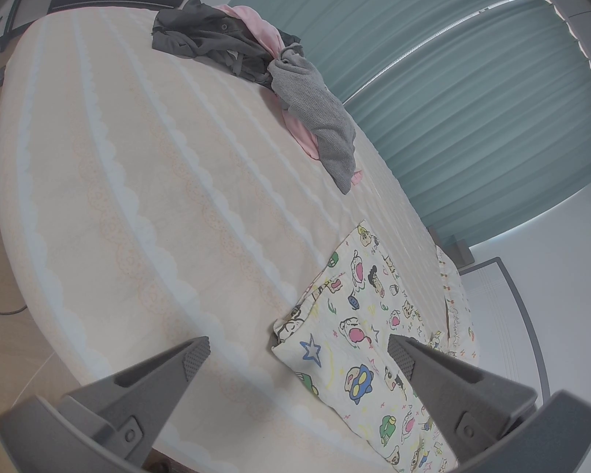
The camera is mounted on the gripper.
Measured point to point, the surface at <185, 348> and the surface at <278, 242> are 14.5 cm apart.
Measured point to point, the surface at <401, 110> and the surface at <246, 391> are 168.0 cm apart.
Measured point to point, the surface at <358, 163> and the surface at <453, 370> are 64.1 cm apart.
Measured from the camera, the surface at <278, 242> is 20.6 cm away.
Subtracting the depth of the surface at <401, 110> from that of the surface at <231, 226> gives -96.7 cm.
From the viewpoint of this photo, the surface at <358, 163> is 59.4 cm away.
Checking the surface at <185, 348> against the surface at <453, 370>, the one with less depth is the surface at <453, 370>.
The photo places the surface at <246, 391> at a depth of 11.3 cm.
